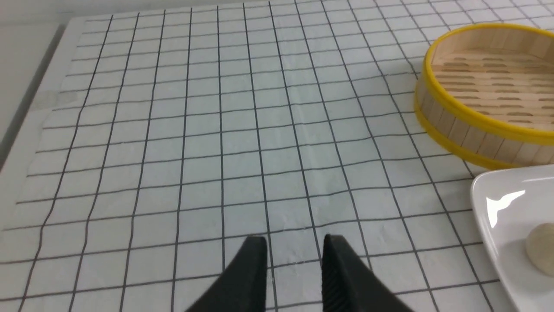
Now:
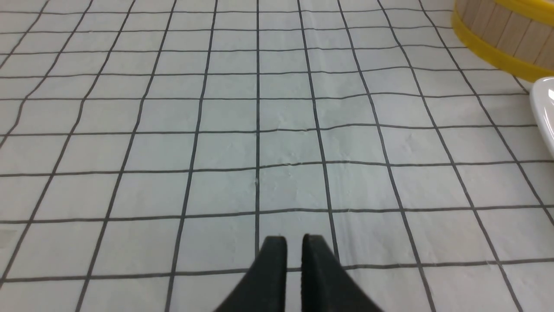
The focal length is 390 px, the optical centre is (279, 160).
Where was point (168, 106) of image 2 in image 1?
[198, 217]
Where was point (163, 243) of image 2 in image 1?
out of view
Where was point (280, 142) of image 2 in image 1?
[286, 243]
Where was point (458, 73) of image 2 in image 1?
[419, 160]
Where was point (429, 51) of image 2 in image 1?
[395, 140]
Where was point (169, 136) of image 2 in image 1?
[204, 246]
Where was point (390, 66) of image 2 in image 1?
[365, 159]
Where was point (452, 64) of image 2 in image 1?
[414, 151]
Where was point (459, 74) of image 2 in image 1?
[420, 162]
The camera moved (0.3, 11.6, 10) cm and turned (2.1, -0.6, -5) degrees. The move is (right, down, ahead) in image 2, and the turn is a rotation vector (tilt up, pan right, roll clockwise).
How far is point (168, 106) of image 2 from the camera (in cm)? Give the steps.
In image 1: (198, 217)
Lens distortion: small
Without the rotation = (198, 217) rotated by (-2.1, 0.6, 5) degrees = (197, 224)
Shift in y = 224 - 106 = 118 px
Pixels from centre = 224 - 160 = 64 px
Depth = (focal length * move down - pixels from centre * move ahead) / shift = (390 * 11.6 - 64 * 10) / 118 = (4524 - 640) / 118 = 3884 / 118 = 32.9 cm
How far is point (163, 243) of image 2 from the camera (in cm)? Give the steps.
In image 1: out of view, so can't triangulate
Depth: about 24.1 cm
